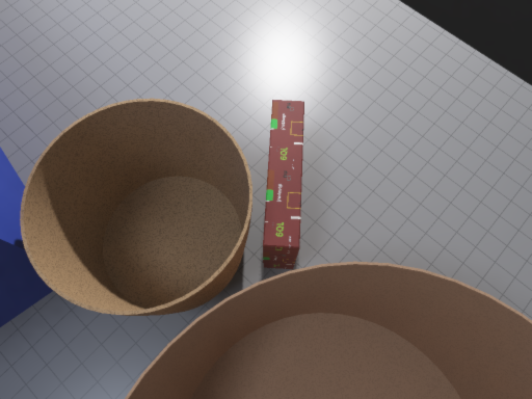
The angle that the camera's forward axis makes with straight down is 21°.
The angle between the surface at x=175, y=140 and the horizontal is 84°.
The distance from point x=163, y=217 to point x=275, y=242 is 117 millimetres.
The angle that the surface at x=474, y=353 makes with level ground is 86°.
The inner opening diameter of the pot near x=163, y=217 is 128 millimetres.
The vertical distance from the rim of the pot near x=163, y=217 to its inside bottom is 95 millimetres.
